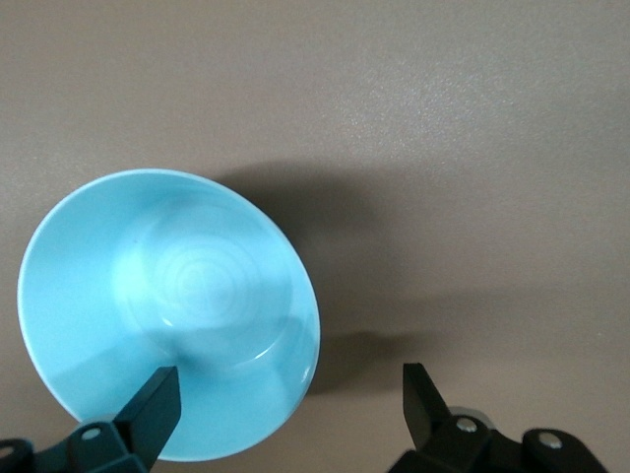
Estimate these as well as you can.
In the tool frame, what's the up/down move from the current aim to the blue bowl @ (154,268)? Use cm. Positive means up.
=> 4
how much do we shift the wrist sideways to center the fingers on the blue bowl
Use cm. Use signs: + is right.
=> -7
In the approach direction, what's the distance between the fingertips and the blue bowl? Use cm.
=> 3
